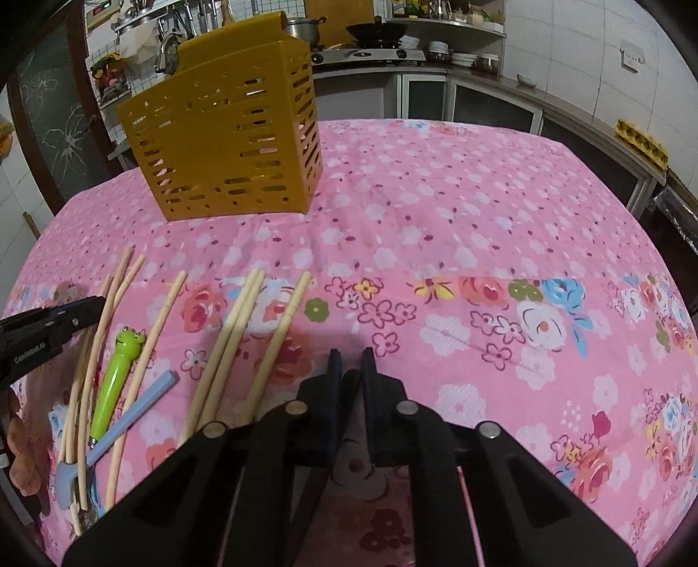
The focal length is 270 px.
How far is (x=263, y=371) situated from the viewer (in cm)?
12.1

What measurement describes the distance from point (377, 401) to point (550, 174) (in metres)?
0.33

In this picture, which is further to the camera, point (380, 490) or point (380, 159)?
point (380, 159)

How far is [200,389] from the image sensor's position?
0.378 ft

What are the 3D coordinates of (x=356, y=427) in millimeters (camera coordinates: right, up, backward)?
(3, -61, -105)

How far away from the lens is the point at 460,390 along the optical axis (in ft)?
0.36

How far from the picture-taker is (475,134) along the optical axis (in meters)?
0.29

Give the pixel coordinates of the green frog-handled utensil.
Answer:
(116,380)

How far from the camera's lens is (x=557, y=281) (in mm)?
145

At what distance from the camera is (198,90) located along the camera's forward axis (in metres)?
0.12

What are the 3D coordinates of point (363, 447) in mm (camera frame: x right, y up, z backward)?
(6, -69, -100)

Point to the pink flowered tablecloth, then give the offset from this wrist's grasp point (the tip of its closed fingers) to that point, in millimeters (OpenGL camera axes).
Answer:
(436, 210), offset (65, 94, -60)

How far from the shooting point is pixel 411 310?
0.14 metres

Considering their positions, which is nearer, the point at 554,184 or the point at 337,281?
the point at 337,281

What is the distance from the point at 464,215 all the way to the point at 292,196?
0.13m

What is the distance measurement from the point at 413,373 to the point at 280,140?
0.526 ft

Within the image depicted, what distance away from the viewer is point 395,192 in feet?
0.67

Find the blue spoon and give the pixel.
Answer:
(118,428)

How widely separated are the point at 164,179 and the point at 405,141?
25.2cm

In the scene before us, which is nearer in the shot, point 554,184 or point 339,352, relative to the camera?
point 339,352
